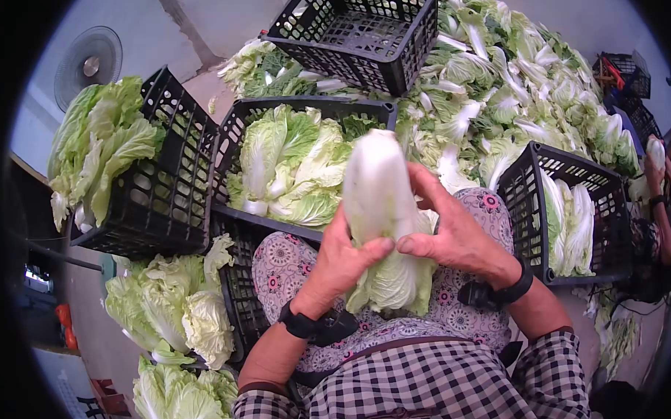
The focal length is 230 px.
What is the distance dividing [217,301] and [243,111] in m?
0.52

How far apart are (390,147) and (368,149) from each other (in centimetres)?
2.1

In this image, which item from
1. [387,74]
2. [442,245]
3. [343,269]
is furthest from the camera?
[387,74]

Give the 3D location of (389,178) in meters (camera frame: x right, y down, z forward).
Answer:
(0.050, -0.029, 0.204)

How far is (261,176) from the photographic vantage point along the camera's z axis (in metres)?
0.58

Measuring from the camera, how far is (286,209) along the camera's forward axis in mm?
526

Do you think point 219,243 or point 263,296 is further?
point 219,243

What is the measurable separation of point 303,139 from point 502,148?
65.8cm

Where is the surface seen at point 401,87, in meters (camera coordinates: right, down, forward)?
(0.186, -0.360, 0.574)

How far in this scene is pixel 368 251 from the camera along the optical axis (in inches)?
9.11

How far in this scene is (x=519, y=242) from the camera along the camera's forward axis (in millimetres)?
438

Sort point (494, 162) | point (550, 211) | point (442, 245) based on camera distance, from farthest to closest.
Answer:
point (494, 162) → point (550, 211) → point (442, 245)

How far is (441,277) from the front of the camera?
0.33 meters

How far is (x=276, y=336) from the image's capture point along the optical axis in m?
0.25

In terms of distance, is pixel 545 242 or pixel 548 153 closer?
pixel 545 242

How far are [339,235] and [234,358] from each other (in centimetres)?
39.1

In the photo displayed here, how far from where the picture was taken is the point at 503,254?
195mm

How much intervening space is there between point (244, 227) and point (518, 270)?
0.64 m

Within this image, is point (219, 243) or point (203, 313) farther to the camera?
point (219, 243)

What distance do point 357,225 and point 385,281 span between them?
0.277ft

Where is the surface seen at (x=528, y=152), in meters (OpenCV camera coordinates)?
(0.461, -0.142, 0.384)

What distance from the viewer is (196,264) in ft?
1.42

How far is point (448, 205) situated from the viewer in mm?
207
